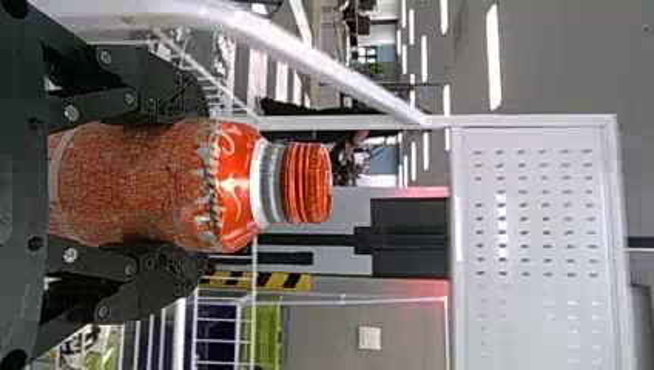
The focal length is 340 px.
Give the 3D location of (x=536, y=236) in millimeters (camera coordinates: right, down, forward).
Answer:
(245, 62, 388)

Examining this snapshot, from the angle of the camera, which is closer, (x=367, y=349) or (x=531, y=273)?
(x=531, y=273)

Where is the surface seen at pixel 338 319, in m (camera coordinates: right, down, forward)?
(0.068, 0.817, 1.997)

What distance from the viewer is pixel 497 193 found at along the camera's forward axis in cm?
39.7

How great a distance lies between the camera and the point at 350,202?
1.984 metres

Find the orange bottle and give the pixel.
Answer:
(155,185)

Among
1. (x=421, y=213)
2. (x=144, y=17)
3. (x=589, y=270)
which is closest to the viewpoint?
(x=144, y=17)

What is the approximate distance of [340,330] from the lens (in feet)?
6.525

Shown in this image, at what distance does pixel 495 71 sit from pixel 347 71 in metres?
4.172

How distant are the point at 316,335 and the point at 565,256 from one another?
185.0 cm

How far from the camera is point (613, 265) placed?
37.8 centimetres

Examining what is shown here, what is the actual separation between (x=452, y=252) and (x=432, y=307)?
1.702 meters

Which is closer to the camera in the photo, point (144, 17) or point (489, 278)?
point (144, 17)

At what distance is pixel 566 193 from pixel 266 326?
165.8 centimetres

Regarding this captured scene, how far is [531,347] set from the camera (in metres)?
0.378

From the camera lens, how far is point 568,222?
1.267ft

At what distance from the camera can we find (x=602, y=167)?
0.388m

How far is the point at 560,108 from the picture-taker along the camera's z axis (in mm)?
2674
